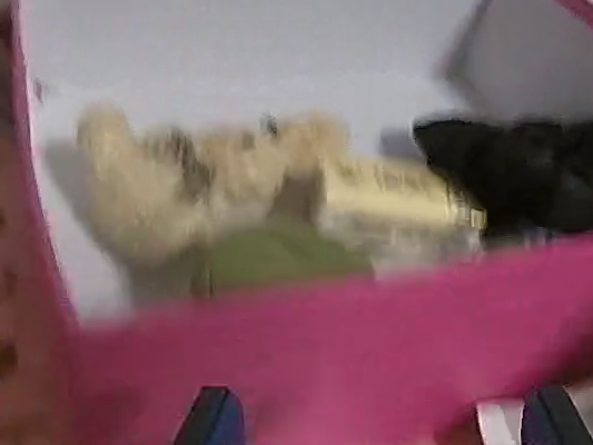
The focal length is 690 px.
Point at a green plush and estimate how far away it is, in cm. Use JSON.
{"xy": [266, 254], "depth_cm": 22.1}
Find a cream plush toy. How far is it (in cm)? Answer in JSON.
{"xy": [167, 189], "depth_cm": 26.4}
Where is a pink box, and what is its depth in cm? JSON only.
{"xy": [173, 18], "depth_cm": 33.7}
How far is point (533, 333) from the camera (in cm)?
21.9
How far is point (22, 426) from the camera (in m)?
0.206
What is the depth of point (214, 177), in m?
0.275
